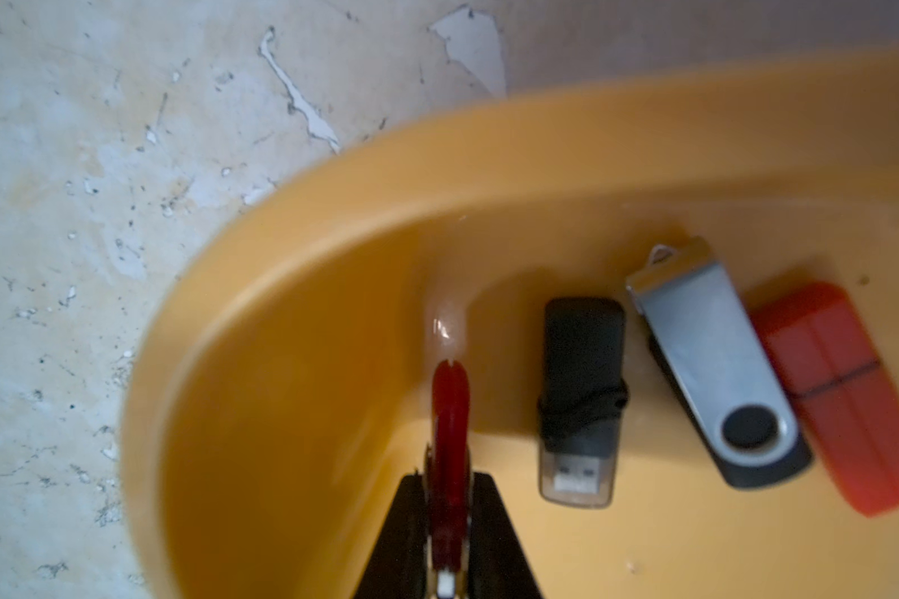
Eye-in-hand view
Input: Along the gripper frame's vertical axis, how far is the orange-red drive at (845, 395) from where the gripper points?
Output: up 3.2 centimeters
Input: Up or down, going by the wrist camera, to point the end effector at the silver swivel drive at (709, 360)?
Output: up
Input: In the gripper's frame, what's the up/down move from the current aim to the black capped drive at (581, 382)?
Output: up 2.8 centimeters
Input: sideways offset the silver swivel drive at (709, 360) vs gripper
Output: right 5.7 centimeters
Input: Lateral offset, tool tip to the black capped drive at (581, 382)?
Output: right 3.5 centimeters
